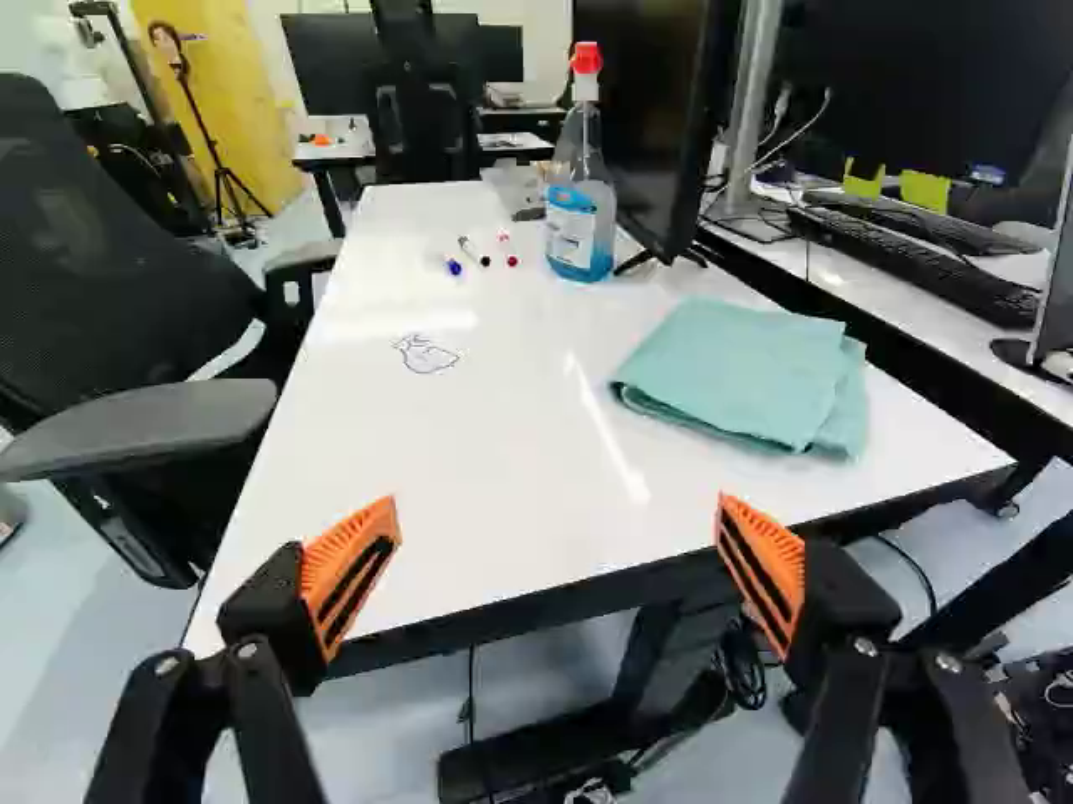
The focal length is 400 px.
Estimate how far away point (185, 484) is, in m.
0.464
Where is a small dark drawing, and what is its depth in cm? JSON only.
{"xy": [430, 357], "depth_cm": 43.3}
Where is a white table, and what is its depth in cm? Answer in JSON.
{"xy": [488, 419], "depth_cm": 35.5}
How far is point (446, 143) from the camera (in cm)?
144.1
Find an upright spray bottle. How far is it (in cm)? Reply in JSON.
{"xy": [580, 237], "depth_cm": 55.4}
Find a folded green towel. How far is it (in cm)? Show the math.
Position in the image: (740, 374)
Opposite edges: (629, 355), (865, 395)
Apparent span = √((865 − 629)² + (395 − 355)²) = 239 px
True span ≈ 21.6 cm
Distance = focal length × true span / apparent span = 400 × 21.6 / 239 = 36.2 cm
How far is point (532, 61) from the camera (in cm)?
465.5
